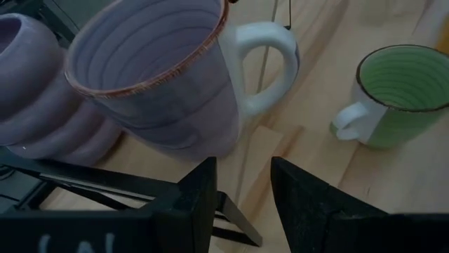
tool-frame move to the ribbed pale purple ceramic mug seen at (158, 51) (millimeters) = 56 to the left, 52 up and 63 forward
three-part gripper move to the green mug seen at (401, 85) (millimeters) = 190 to the right, 14 up and 163 forward
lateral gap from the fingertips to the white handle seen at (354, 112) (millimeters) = 121 to the right
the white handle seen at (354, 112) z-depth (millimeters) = 231
